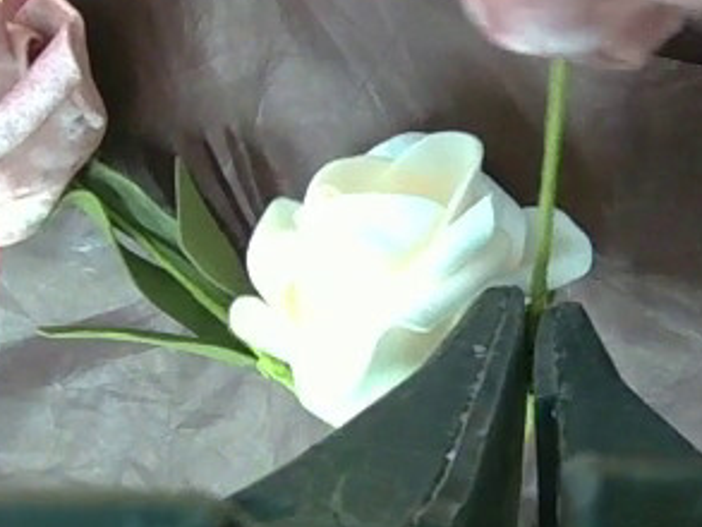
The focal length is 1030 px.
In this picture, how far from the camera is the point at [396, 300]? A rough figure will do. It's about 14 centimeters away.
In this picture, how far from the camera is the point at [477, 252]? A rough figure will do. It's about 14 centimeters away.
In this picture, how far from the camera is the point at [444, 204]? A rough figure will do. It's about 14 centimeters away.
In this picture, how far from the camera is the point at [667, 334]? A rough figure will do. It's about 15 centimeters away.
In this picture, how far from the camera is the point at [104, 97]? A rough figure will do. It's about 19 centimeters away.
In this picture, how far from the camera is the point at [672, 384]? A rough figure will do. It's about 15 centimeters away.
